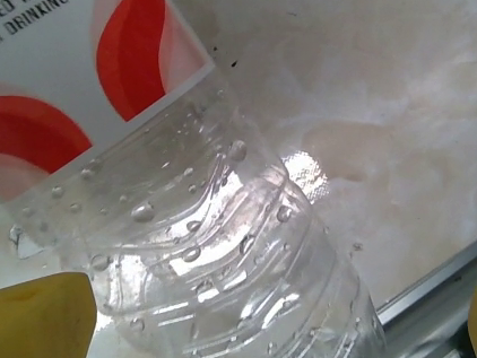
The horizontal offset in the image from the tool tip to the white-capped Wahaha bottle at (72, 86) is 4 centimetres left.
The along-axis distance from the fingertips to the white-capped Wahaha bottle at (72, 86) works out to 1 centimetre.
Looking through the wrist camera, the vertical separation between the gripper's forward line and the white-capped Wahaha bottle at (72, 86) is 4 centimetres up.
